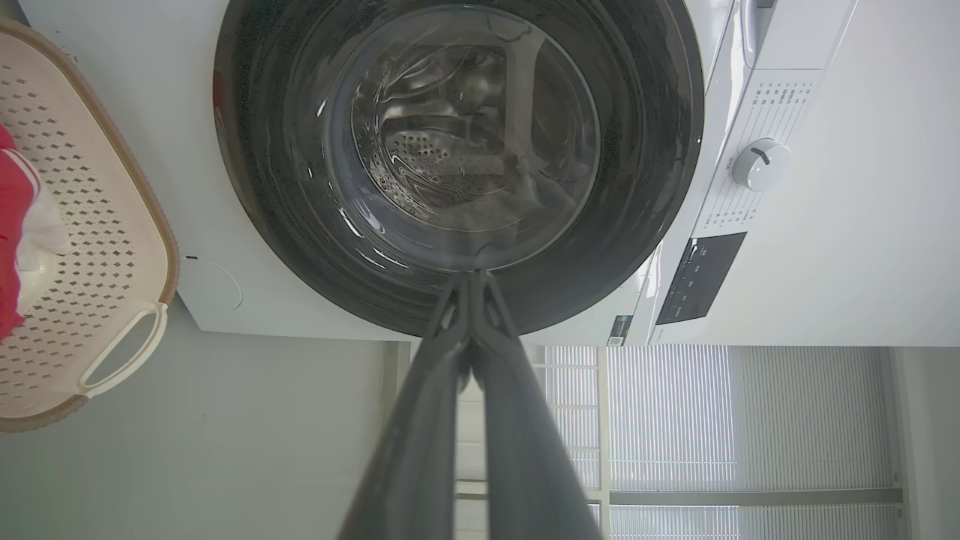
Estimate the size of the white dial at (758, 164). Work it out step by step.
Real size ≈ 6.0 cm
Endpoints: (744, 186), (776, 141)
Apparent size = √((776 − 744)² + (186 − 141)²) = 55 px
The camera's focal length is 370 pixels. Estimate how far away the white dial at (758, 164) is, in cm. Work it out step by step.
Distance from the camera = focal length × real size / apparent size = 370 × 6.0 / 55 = 40.4 cm
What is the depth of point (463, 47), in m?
0.374
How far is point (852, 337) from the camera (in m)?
0.617
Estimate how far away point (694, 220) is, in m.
0.455
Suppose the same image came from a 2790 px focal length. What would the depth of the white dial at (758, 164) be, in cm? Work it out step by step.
Distance from the camera = focal length × real size / apparent size = 2790 × 6.0 / 55 = 304.4 cm
